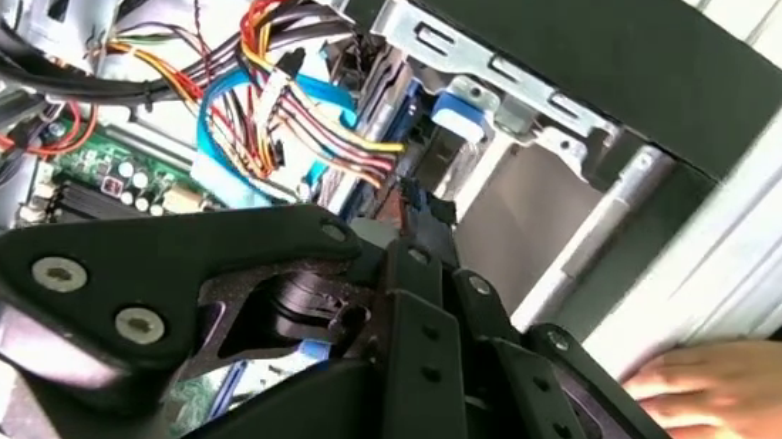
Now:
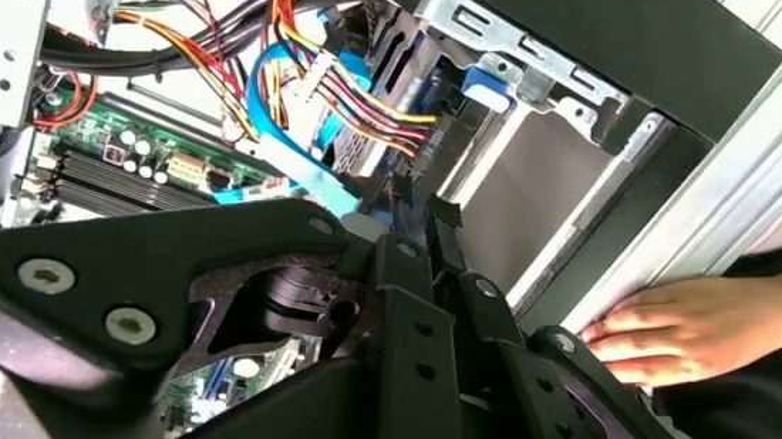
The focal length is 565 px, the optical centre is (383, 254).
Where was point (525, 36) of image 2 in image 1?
[494, 56]
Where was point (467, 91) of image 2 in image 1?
[435, 117]
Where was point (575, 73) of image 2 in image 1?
[553, 98]
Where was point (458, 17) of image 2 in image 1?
[419, 35]
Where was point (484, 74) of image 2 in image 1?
[456, 100]
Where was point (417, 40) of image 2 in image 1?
[399, 70]
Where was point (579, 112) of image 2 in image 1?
[565, 145]
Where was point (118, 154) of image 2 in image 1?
[116, 186]
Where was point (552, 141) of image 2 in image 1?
[554, 182]
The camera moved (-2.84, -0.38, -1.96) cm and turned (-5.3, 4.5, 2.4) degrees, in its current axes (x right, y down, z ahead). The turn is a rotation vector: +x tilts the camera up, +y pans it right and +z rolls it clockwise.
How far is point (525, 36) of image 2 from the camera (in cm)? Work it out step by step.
Same point in image 1: (494, 56)
Lens distortion: small
Corrected for the turn = (494, 56) rotated by (5.3, -4.5, -2.4) degrees = (442, -6)
Shift in x = 442 - 525 = -83 px
Pixels from centre = 442 - 383 = 59 px
Depth = (focal length * move right - pixels from centre * move ahead) / shift = (565 * (-2.84) - 59 * (-1.96)) / (-83) = (-1604.6 - (-115.64)) / (-83) = -1488.96 / (-83) = 17.9 cm
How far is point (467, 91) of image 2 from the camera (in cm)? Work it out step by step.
Same point in image 1: (435, 117)
Lens distortion: small
Corrected for the turn = (435, 117) rotated by (5.3, -4.5, -2.4) degrees = (384, 60)
Shift in x = 384 - 467 = -83 px
Pixels from centre = 384 - 383 = 1 px
Depth = (focal length * move right - pixels from centre * move ahead) / shift = (565 * (-2.84) - 1 * (-1.96)) / (-83) = (-1604.6 - (-1.96)) / (-83) = -1602.64 / (-83) = 19.3 cm
